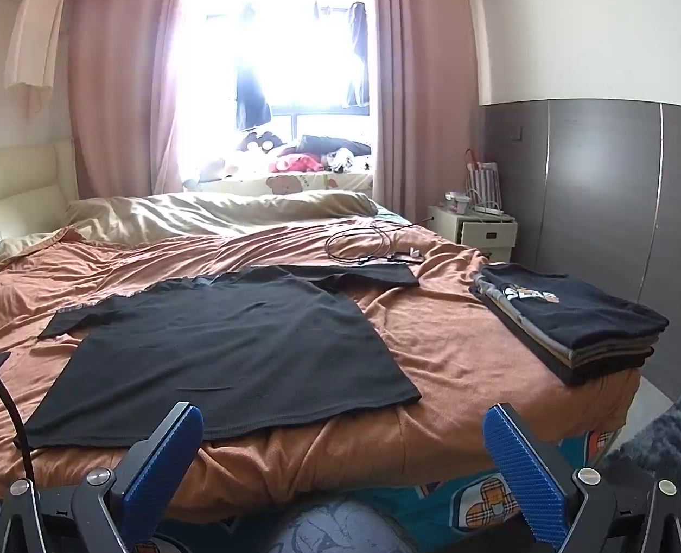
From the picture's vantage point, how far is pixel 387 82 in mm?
1719

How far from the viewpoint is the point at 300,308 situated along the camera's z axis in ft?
1.940

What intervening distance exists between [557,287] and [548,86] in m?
1.531

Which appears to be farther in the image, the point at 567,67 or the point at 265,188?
the point at 265,188

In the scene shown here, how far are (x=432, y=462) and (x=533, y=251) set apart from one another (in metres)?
1.759

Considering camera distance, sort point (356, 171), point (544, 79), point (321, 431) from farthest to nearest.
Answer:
point (356, 171)
point (544, 79)
point (321, 431)

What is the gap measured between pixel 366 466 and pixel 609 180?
5.216 feet

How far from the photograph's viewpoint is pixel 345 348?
1.521 feet

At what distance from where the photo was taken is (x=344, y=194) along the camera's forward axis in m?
1.512

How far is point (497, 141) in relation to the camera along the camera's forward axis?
1.898m

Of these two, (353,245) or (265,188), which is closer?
(353,245)

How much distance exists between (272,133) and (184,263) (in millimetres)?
1741

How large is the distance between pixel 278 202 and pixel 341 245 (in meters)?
0.583

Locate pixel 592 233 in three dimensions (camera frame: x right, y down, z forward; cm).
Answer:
(118.7, -23.5, 130.0)

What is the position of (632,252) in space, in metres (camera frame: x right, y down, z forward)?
(1.252, -0.141, 1.079)

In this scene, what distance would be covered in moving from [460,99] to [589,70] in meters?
0.904

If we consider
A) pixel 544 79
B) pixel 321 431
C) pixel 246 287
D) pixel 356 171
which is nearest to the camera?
pixel 321 431

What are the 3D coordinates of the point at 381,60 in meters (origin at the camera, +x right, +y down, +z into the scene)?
(0.228, -1.234, 1.665)

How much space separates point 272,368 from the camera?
0.423 meters

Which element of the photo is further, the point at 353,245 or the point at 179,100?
the point at 179,100

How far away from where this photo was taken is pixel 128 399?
0.364 meters

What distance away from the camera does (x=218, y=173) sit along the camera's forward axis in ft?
6.013

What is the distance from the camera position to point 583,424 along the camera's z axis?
38.5 cm
